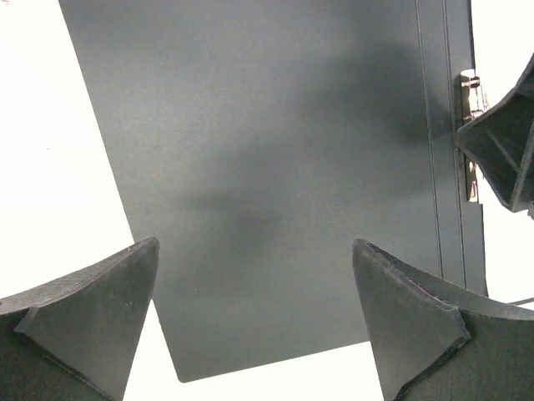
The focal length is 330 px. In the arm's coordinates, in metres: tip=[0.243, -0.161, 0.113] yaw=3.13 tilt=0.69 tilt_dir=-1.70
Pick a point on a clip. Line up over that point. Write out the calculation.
Clip: pixel (466, 93)
Where the gripper would land: (248, 204)
Offset right in the picture ≈ 0.160 m
Offset up in the picture ≈ 0.081 m
Picture right, in the arm's axes = (cos(yaw), sin(yaw)) = (cos(3.13), sin(3.13)) = (-1.000, 0.012)
Picture up, in the arm's axes = (-sin(yaw), cos(yaw)) = (-0.012, -1.000)
Move = offset right × picture right + offset up × picture up = 0.160 × (-1.000, 0.012) + 0.081 × (-0.012, -1.000) = (-0.161, -0.079) m
Target = tip + move = (0.243, -0.161) + (-0.161, -0.079) = (0.082, -0.240) m
Distance to move = √((-0.161)² + (-0.079)²) = 0.179 m
Lined up before the move (within 0.02 m)? 0.179 ≥ 0.02, so no
